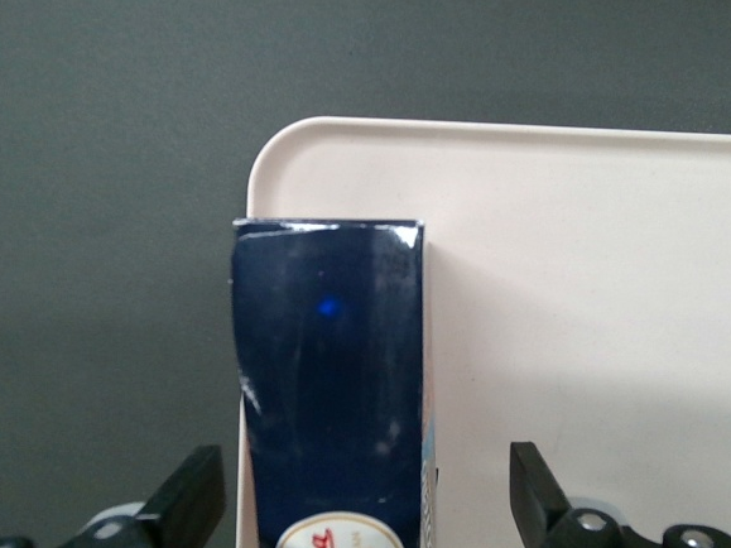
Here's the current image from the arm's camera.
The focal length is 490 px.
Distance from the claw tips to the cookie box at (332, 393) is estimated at 0.040 m.
